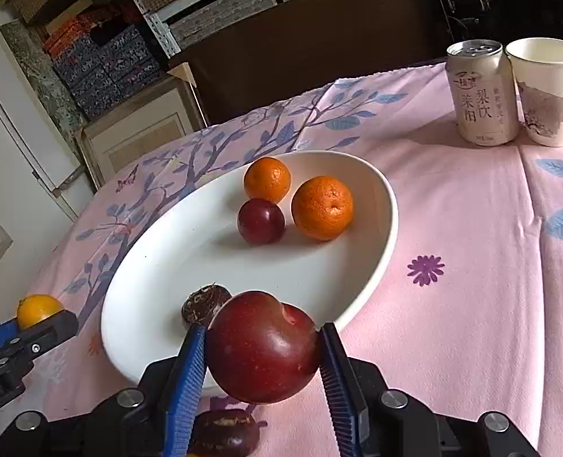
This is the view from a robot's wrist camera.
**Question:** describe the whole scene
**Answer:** A gripper with blue-edged fingers holds a dark red round fruit at the near edge of a white oval bowl on a pink cloth with a branch and leaf print. Two orange citrus fruits, a small dark red fruit and a dark brown round item are in the bowl, and another dark brown item is on the cloth below the gripper. A can and a cup stand at the back right, and part of another gripper with an orange item shows at the left edge.

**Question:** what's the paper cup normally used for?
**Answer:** It's used for holding a drink.

**Question:** Along the viewing direction, how far away is pixel (156, 203)?
**Answer:** ~47.7 cm

**Question:** what's the real distance the large dark red plum @ (264, 347) to pixel (346, 282)
**Answer:** ~13.3 cm

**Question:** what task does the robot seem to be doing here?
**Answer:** Moving fruit to or from a bowl

**Question:** what depth is the large dark red plum @ (264, 347) at
**Answer:** ~10.4 cm

**Question:** Judge whether pixel (85, 395) lies more than 40 cm away from the camera. Yes or no?
**Answer:** no

